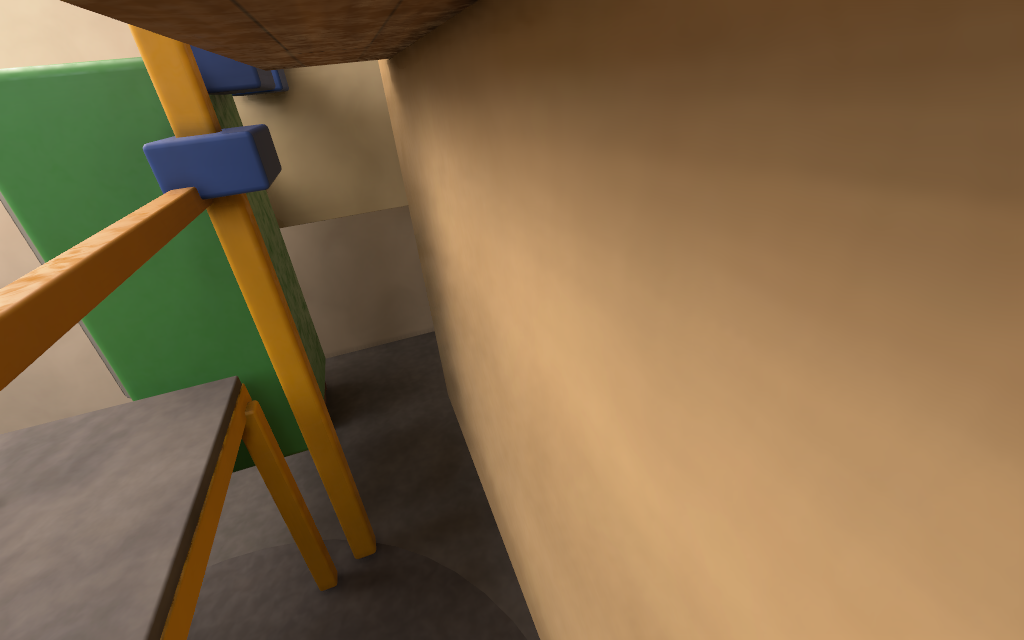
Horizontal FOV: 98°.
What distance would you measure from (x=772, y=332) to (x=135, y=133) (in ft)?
4.347

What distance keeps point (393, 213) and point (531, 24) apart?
8.171 ft

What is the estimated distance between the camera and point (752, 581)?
23.9cm

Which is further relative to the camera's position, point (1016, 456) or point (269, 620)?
point (269, 620)

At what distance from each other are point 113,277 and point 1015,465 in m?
0.777

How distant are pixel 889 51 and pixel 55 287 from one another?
662 millimetres

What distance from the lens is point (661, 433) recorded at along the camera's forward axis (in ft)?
0.957

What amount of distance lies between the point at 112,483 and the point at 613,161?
3.774 feet

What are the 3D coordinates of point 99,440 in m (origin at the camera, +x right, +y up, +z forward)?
(-0.942, -0.275, 1.030)

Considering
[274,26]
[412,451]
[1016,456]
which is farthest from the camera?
[412,451]

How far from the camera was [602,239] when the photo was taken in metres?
0.303

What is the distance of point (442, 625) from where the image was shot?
141.3 centimetres

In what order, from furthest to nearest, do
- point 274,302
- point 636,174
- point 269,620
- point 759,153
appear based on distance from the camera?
point 269,620 → point 274,302 → point 636,174 → point 759,153

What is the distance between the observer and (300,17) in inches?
15.85

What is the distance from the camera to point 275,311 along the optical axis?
1.166 meters

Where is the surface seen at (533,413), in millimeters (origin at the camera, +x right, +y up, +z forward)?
(29, -124, 600)

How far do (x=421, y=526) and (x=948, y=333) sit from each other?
1.855 m

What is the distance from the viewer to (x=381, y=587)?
1540mm

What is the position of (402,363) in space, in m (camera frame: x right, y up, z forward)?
(-0.673, -0.268, 2.774)

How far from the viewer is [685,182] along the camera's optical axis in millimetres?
213

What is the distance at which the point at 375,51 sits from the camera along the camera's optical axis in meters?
0.848

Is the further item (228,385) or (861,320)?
(228,385)

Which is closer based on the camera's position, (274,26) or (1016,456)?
(1016,456)
